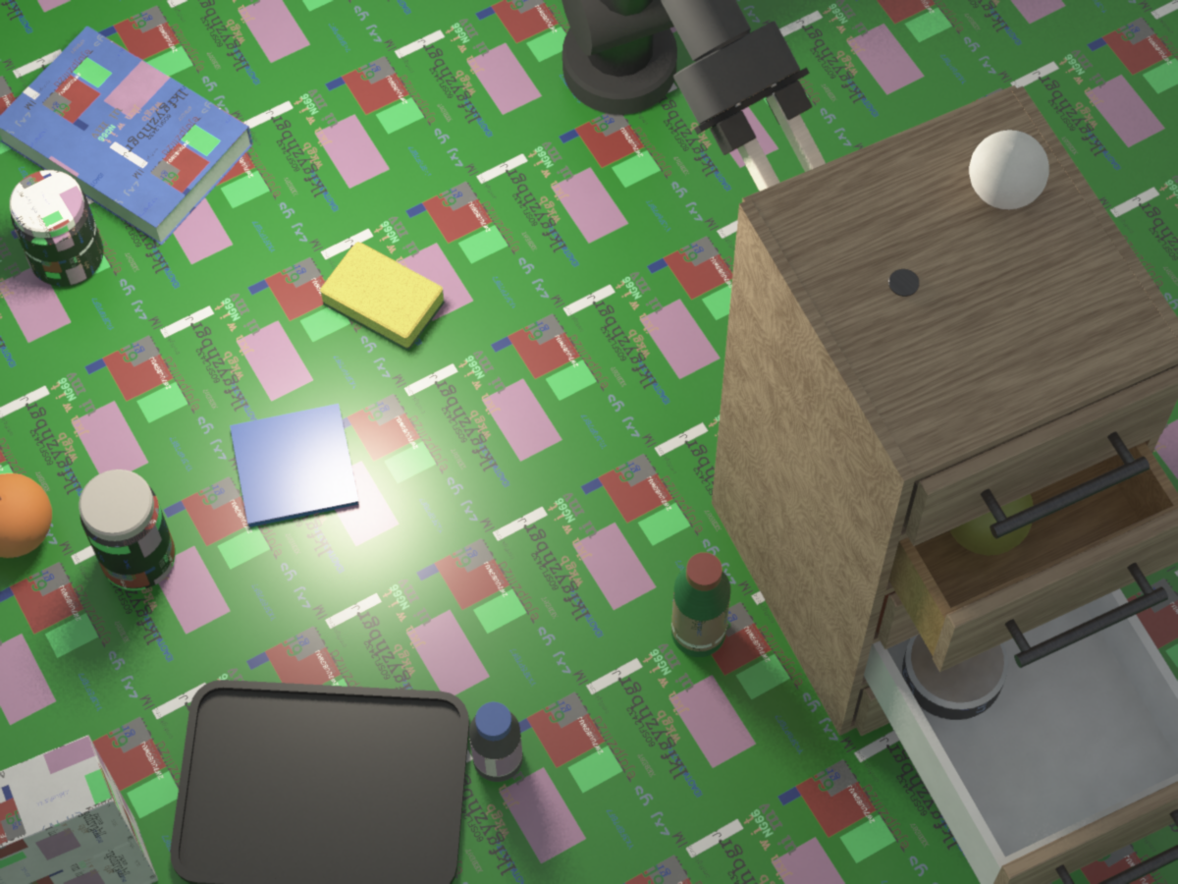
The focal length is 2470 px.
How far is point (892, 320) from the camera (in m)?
1.766
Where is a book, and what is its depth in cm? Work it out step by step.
Location: (125, 134)
Edges: (37, 78), (211, 189)
Size in the image = sqrt((211 - 37)**2 + (189 - 78)**2) = 206 px
True size ~ 21.2 cm
Depth = focal length * true size / size in the image = 2470 * 21.2 / 206 = 254.2 cm
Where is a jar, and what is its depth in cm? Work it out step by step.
Location: (56, 228)
Edges: (34, 173), (78, 282)
Size in the image = sqrt((78 - 34)**2 + (282 - 173)**2) = 118 px
True size ~ 11.5 cm
Depth = focal length * true size / size in the image = 2470 * 11.5 / 118 = 240.7 cm
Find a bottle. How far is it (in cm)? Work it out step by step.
Location: (701, 606)
Edges: (673, 601), (729, 607)
Size in the image = sqrt((729 - 673)**2 + (607 - 601)**2) = 56 px
True size ~ 4.8 cm
Depth = focal length * true size / size in the image = 2470 * 4.8 / 56 = 211.7 cm
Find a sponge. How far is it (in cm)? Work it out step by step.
Location: (382, 296)
Edges: (335, 270), (430, 322)
Size in the image = sqrt((430 - 335)**2 + (322 - 270)**2) = 108 px
True size ~ 10.5 cm
Depth = focal length * true size / size in the image = 2470 * 10.5 / 108 = 240.1 cm
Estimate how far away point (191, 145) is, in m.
2.413
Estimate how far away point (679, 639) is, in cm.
219.1
